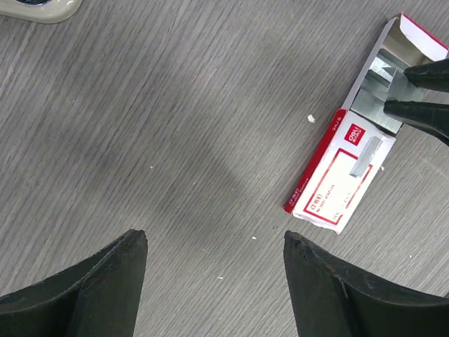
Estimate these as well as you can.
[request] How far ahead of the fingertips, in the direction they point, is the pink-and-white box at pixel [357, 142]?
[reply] 6.1cm
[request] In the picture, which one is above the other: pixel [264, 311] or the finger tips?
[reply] The finger tips
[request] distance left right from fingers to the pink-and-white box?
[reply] Right by 8.3cm
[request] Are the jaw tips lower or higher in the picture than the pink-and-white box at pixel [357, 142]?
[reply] Lower
